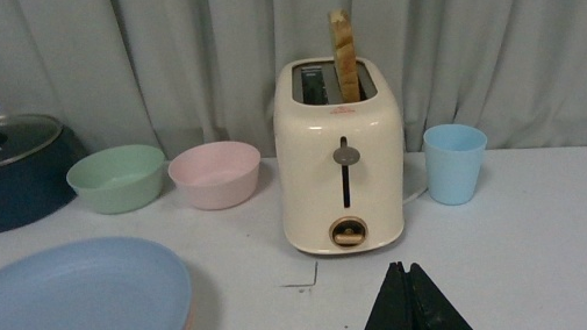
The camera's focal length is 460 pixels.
narrower than 0.068 meters, the toaster? Write 1 for yes and 0 for no. -> 0
